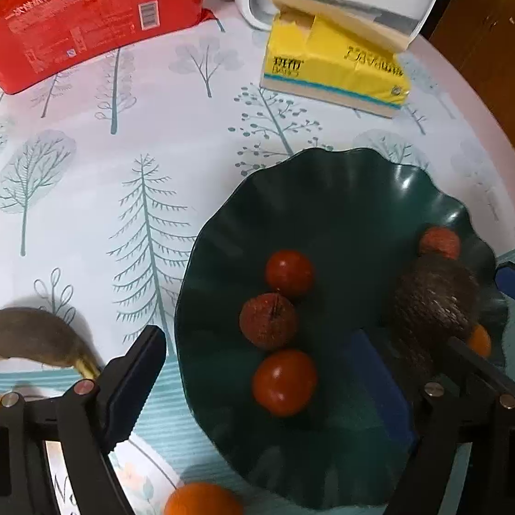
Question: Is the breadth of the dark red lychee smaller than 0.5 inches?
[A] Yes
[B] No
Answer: B

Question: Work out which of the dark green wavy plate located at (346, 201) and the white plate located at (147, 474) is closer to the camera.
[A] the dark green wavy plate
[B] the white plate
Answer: B

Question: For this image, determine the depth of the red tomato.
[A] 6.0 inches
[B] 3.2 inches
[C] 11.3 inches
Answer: A

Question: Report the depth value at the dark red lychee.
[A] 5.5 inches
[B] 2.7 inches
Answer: A

